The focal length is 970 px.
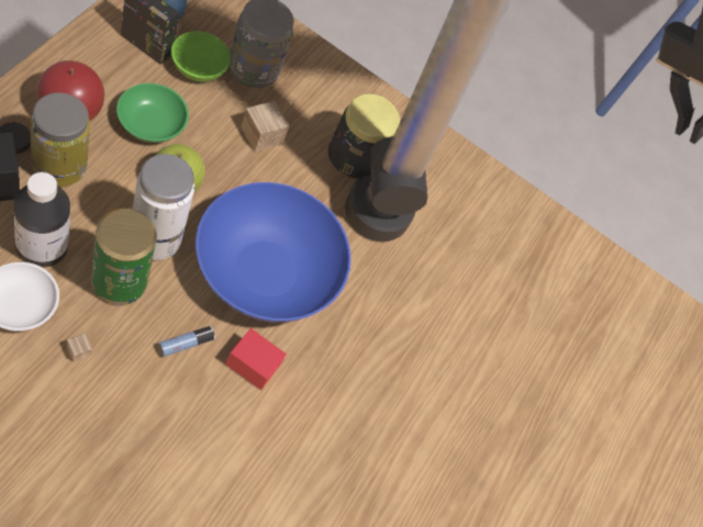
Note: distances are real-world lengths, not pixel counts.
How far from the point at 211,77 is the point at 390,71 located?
3.462ft

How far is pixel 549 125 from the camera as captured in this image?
2369 mm

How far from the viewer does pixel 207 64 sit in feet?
4.45

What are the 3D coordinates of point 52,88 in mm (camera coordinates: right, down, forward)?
(-367, -215, 1192)

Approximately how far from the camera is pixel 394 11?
2.41 meters

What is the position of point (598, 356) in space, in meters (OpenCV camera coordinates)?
(0.332, 0.125, 1.309)

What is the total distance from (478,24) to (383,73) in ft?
4.47

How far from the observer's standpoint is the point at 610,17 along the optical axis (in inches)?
103.04

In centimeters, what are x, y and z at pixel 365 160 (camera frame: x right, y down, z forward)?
(1.8, -13.7, 129.4)

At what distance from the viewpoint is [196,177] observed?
1.21 metres

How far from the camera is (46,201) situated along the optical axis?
1055 mm

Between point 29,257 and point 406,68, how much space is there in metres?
1.38

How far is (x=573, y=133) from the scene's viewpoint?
2.38 metres

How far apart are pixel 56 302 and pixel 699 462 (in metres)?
0.84

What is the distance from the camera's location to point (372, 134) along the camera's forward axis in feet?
4.11

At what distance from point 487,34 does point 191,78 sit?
492 millimetres

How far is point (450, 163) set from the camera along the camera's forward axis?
1.40m

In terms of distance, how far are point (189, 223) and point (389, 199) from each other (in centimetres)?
25.5
